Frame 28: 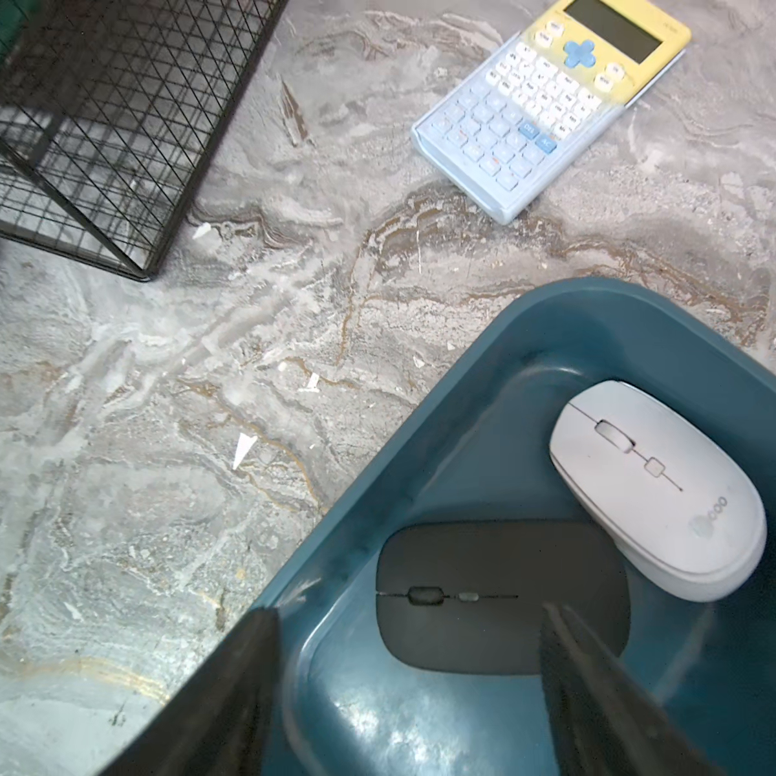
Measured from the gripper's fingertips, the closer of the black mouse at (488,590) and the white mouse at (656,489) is the black mouse.
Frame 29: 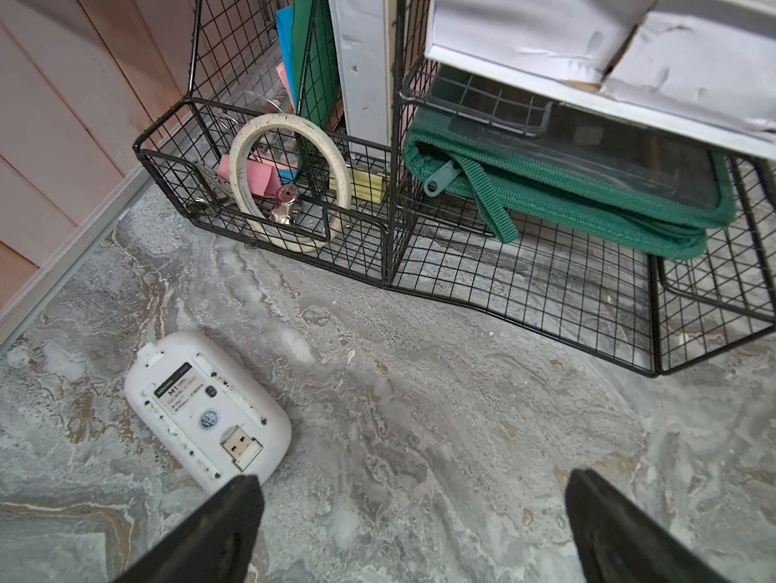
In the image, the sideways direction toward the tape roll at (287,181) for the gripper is left.
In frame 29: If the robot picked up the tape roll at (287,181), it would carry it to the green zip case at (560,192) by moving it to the right in the frame.
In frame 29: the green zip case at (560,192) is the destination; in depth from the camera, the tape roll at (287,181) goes closer
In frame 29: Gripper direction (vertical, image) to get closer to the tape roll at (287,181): up.
